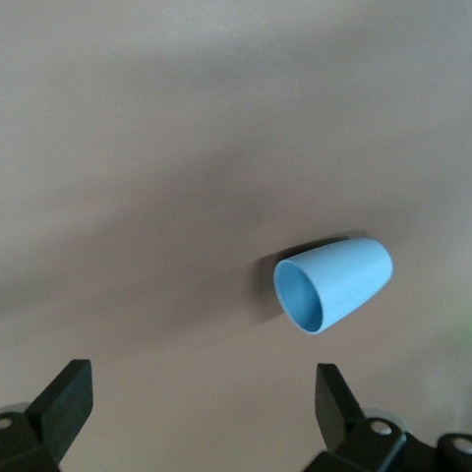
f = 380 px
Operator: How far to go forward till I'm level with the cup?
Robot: 18.7cm
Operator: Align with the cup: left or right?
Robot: right
